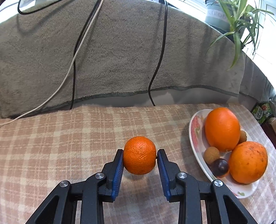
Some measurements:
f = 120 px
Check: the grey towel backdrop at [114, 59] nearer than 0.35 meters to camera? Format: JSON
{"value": true}
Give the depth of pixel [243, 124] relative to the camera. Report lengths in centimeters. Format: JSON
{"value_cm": 26.8}
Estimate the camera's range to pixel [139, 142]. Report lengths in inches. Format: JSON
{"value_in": 4.2}
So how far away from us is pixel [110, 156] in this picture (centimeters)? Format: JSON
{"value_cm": 14.7}
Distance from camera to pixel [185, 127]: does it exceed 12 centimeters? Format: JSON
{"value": true}
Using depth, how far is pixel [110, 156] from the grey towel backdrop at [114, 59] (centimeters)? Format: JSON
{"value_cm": 14.6}
